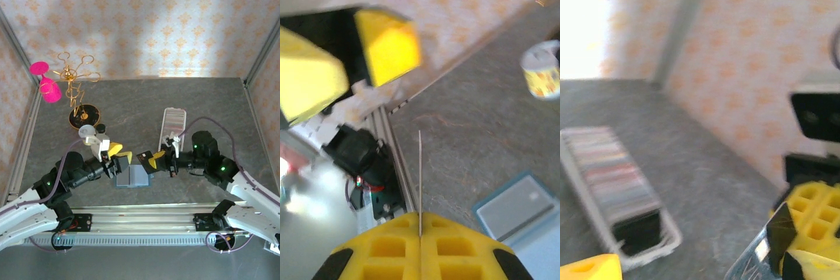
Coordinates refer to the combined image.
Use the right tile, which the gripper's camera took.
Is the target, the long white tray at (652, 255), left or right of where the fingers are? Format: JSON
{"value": "left"}
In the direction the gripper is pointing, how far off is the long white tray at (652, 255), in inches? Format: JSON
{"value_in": 8.3}
